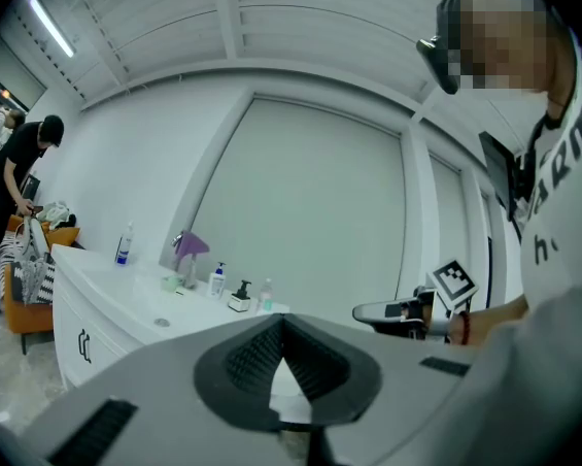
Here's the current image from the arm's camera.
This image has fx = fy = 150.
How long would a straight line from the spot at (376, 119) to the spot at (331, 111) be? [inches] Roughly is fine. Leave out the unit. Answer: 19
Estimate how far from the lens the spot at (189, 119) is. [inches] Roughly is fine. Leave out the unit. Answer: 39
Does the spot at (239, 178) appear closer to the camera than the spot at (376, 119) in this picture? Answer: yes
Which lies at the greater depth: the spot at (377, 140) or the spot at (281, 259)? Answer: spot at (377, 140)
